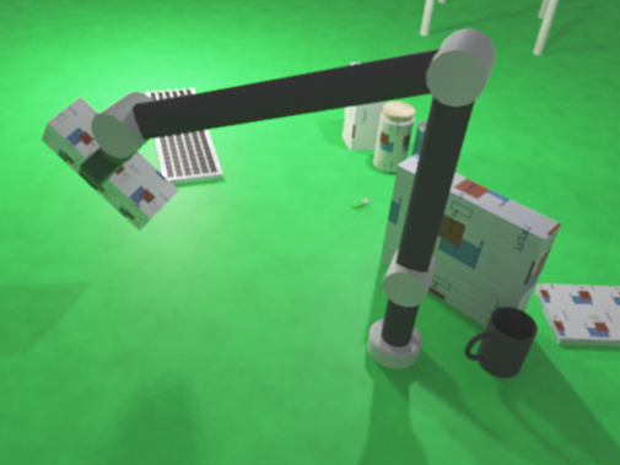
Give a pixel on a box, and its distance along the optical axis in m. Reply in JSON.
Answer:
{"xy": [127, 184], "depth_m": 0.946}

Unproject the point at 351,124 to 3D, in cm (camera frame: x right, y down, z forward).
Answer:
(9.9, -25.6, 141.2)

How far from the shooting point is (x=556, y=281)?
1124 mm

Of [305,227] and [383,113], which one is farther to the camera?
[383,113]

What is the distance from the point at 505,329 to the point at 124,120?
26.09 inches

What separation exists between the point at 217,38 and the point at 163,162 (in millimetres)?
779

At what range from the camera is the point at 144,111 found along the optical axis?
28.96 inches

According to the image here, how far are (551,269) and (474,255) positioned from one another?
26.7 cm

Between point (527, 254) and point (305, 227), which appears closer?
point (527, 254)

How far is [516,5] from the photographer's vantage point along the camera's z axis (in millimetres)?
2373

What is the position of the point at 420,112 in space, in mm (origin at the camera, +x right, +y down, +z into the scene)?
(300, -327, 1623)

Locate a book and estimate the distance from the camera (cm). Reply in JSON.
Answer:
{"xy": [600, 315], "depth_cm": 104.1}

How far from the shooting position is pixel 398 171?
100.6 cm

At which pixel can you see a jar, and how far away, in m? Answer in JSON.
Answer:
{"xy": [393, 135], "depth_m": 1.314}

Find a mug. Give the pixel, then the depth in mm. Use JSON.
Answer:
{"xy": [501, 349], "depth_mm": 905}

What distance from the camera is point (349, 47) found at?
1950mm

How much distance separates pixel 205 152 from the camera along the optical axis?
4.493ft

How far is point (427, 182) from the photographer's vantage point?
73.8 cm

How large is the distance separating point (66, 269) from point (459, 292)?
701 millimetres

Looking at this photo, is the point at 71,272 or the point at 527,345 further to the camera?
the point at 71,272

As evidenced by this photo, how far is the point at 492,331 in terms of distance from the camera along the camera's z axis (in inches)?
35.66
